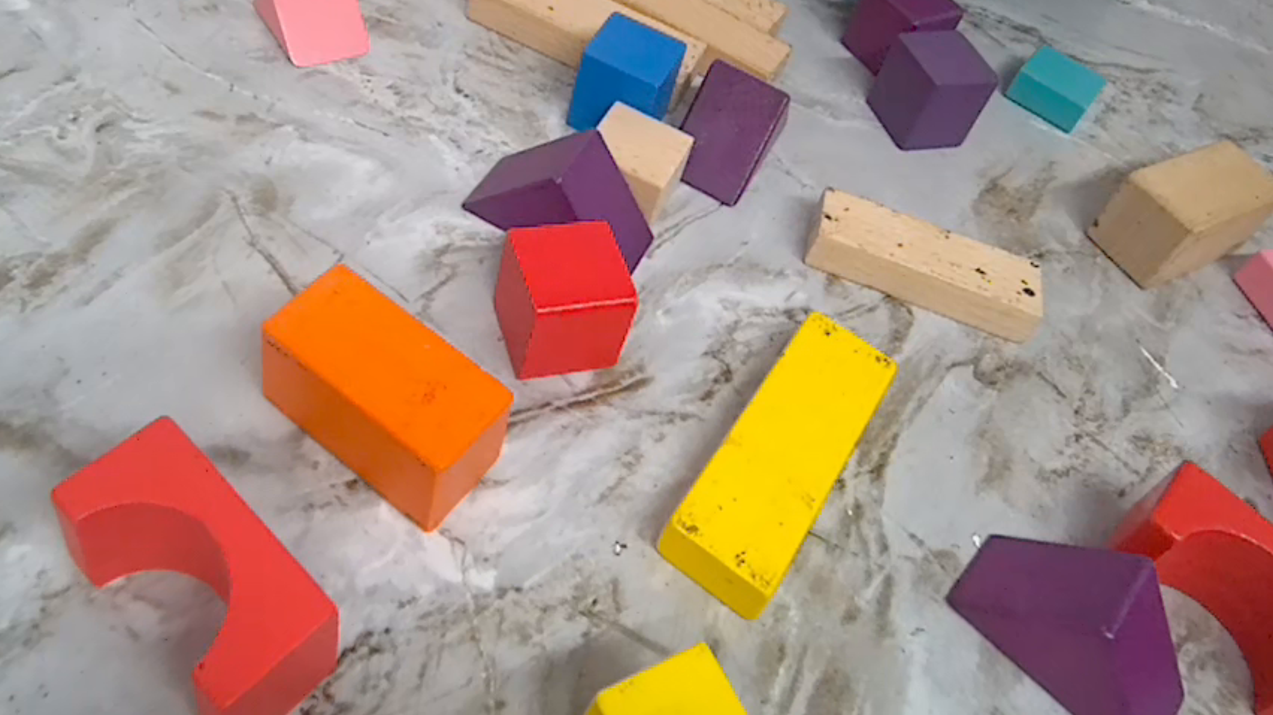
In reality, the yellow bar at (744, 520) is 3 cm wide.
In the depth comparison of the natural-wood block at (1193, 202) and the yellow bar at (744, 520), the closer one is the yellow bar.
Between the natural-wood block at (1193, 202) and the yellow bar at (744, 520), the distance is 21 cm.
